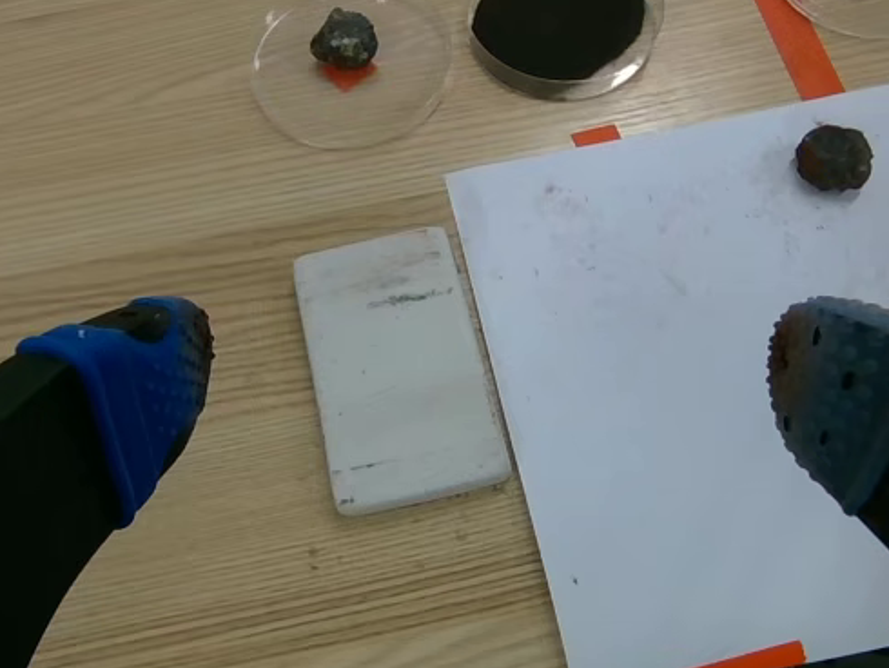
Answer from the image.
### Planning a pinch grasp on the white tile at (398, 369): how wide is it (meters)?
0.063 m.

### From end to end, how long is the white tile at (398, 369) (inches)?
4.0 in.

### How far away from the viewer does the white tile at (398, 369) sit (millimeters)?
261 mm.

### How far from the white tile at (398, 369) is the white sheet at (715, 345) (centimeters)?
12.1 cm.

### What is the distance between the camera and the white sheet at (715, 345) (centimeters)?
27.0 cm.

